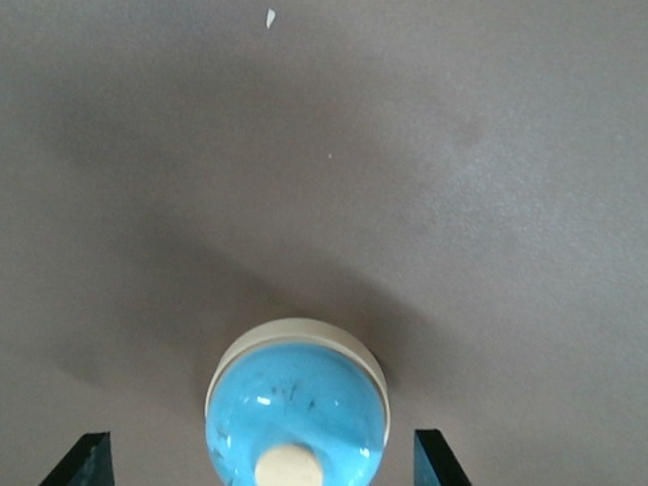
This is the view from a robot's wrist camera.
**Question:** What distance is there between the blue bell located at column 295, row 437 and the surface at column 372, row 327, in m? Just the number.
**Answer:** 0.050

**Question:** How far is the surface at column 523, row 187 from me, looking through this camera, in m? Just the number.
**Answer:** 0.167

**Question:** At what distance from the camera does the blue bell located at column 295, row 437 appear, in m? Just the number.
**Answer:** 0.145

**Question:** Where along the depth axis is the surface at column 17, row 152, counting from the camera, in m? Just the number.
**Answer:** 0.169

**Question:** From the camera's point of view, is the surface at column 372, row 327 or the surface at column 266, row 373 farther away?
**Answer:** surface at column 372, row 327

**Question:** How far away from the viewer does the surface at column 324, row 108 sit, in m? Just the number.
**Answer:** 0.163

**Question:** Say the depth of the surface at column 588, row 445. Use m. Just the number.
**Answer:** 0.185

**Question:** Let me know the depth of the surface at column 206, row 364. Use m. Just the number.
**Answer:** 0.184

